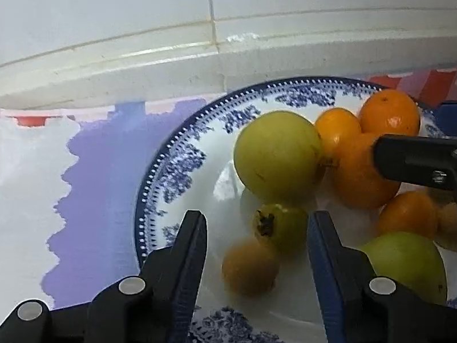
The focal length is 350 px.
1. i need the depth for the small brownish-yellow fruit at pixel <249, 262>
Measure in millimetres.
151 mm
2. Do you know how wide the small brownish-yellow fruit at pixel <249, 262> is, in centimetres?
2.6 cm
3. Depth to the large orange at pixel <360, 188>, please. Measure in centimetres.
16.7 cm
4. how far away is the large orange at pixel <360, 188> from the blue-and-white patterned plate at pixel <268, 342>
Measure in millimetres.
86 mm
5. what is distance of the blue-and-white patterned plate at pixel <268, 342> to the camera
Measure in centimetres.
13.1 cm
